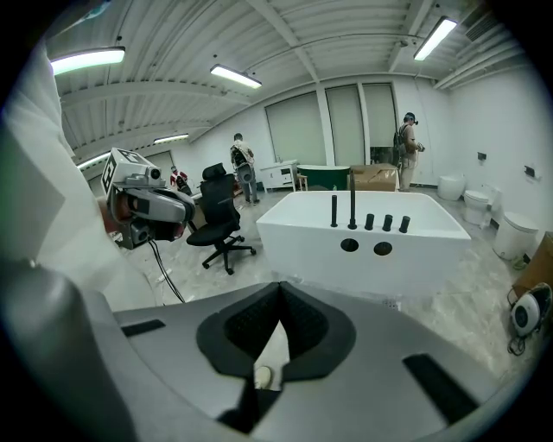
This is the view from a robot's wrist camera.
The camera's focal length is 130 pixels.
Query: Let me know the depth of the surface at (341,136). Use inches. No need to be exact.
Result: Depth: 112 in.
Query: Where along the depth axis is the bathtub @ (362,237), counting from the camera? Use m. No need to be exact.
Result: 0.66 m from the camera.
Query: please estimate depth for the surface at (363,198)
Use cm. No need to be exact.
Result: The depth is 101 cm.
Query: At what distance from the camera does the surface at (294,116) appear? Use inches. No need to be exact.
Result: 120 in from the camera.
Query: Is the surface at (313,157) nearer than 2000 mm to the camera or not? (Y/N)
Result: N
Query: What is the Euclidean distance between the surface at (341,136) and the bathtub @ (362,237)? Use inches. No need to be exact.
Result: The distance is about 131 in.
